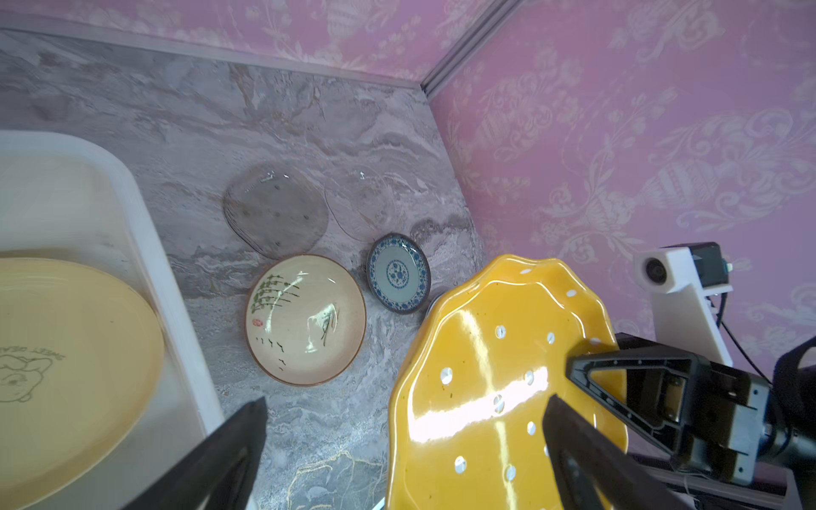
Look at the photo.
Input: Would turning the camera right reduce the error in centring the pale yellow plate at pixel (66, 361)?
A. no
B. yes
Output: A
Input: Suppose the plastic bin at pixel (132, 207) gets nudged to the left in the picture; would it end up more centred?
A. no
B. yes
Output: A
